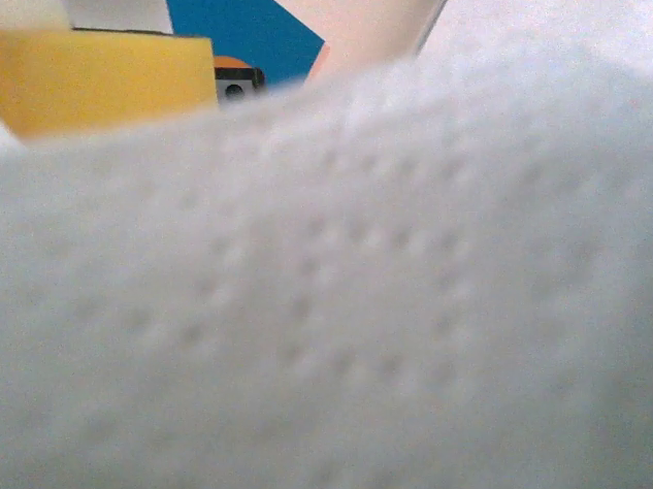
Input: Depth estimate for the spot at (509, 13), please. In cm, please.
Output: 58.2 cm
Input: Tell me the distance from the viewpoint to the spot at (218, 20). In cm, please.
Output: 60.7 cm
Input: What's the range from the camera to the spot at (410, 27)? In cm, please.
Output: 77.6 cm
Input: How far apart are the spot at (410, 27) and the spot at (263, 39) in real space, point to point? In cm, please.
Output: 30.3 cm
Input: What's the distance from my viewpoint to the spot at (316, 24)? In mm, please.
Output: 684 mm
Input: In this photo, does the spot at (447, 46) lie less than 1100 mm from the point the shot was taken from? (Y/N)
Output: Y
